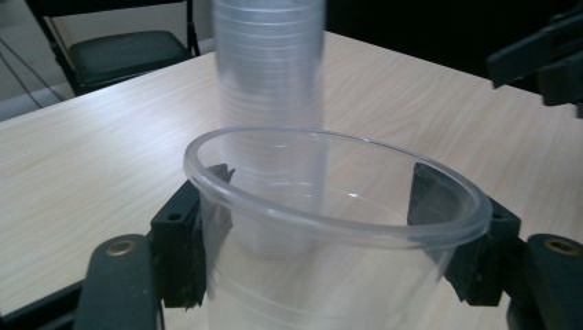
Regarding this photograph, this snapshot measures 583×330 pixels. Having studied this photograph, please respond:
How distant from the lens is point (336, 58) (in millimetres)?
506

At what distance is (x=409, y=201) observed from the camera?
11.4 cm

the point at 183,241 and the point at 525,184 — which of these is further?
the point at 525,184

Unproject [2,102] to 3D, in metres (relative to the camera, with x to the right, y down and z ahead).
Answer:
(-1.069, -0.232, 1.096)

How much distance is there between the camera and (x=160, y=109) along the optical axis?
14.74 inches

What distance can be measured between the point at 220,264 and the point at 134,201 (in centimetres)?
22.8

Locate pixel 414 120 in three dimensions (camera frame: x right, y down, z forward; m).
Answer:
(0.152, -0.056, 0.370)

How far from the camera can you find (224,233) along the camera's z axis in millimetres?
66

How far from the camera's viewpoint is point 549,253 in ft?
0.20

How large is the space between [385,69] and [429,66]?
0.08 m

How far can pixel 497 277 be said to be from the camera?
0.07 m

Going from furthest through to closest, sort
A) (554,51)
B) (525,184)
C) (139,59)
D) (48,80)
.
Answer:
1. (48,80)
2. (139,59)
3. (525,184)
4. (554,51)

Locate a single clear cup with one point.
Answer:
(337, 227)

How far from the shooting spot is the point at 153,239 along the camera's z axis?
70mm

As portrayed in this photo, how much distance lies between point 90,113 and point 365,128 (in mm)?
335

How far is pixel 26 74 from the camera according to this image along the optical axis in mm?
1109

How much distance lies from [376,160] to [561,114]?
0.41 metres

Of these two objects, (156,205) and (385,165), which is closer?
(385,165)
